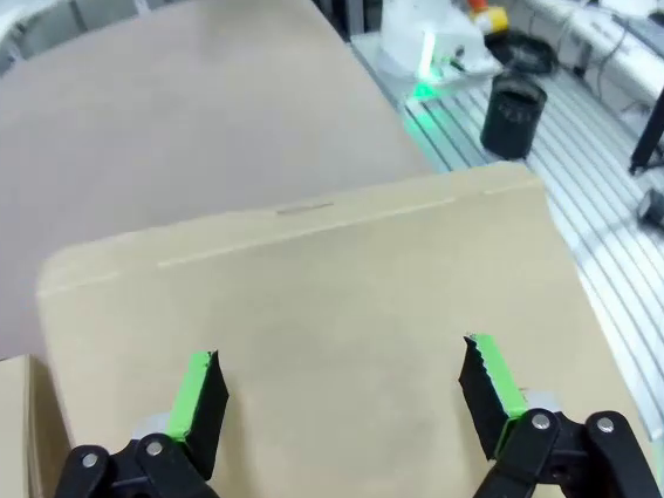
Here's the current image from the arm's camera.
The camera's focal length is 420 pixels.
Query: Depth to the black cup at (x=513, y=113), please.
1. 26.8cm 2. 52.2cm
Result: 2
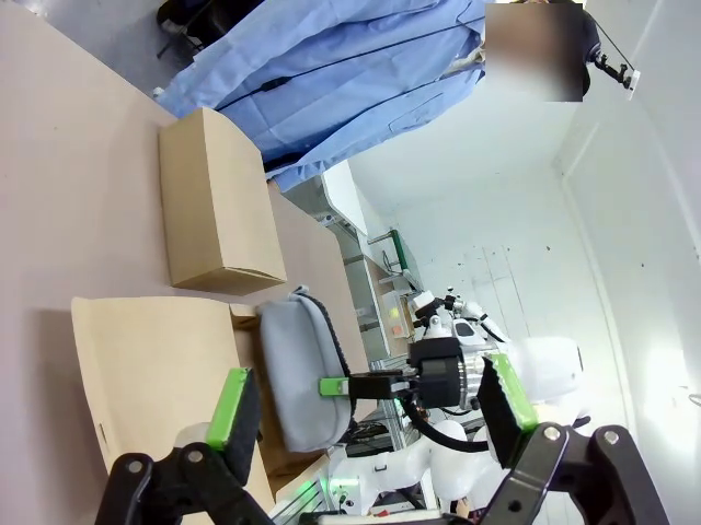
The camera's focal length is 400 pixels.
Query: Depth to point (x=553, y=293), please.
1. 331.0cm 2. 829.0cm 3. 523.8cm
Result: 1
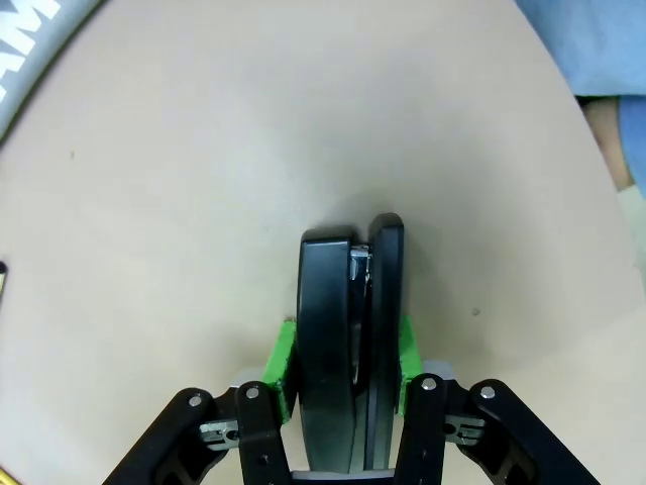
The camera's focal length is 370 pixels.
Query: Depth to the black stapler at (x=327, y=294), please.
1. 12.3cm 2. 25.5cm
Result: 1
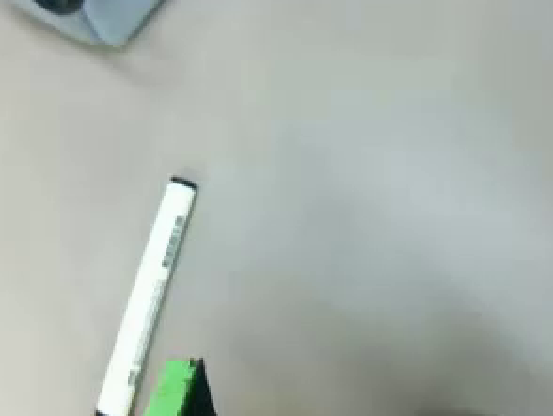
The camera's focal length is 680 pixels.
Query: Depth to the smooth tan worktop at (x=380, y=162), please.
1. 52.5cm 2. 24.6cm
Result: 2
